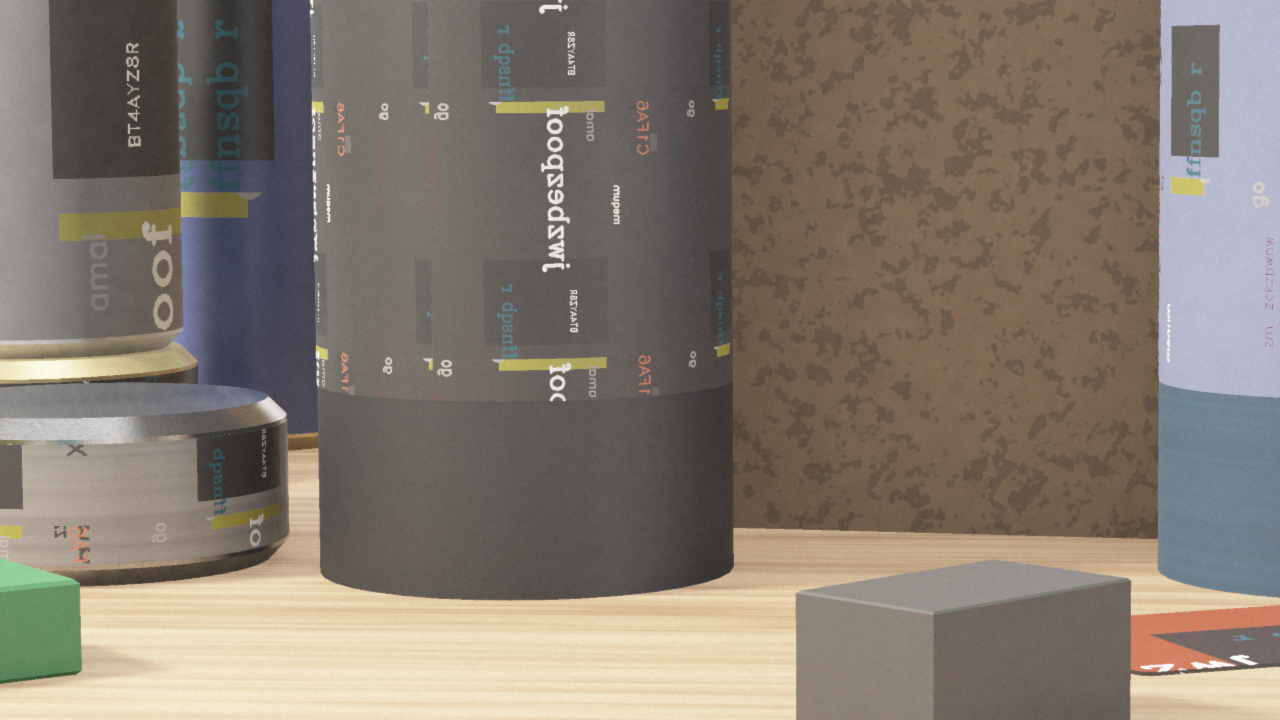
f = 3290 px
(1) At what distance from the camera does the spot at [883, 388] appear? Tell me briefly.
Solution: The depth is 74.8 cm.
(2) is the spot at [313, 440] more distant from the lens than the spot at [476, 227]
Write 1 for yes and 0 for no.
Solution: 1
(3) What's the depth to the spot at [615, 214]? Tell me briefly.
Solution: The spot at [615, 214] sits about 65.6 cm away.
